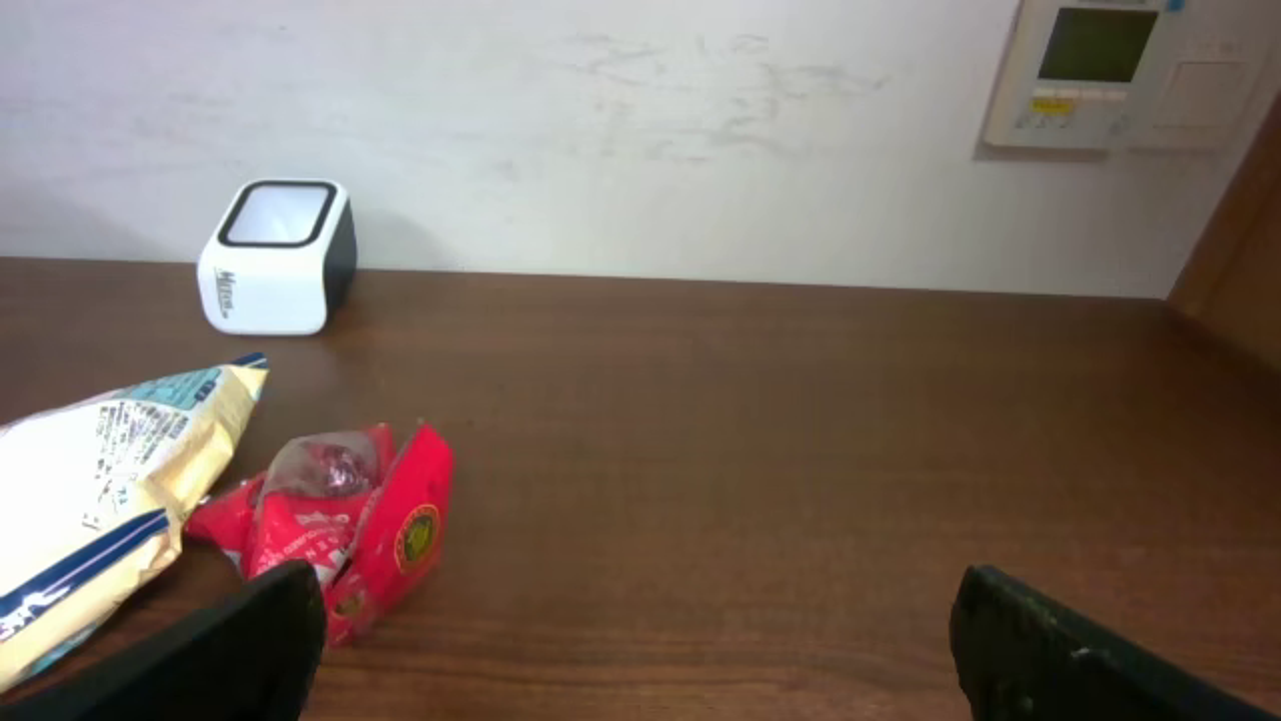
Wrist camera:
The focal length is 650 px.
<question>Estimate the small white box seen at (277, 259)'s real width, not how big it looks in the image. No need to be exact. Answer in a sentence.</question>
<answer>I'd estimate 116 mm.</answer>
<question>Which of the small white box seen at (277, 259) and the pale yellow bag seen at (113, 461) is at the front, depth-wise? Tell me briefly.</question>
<answer>Going with the pale yellow bag.</answer>
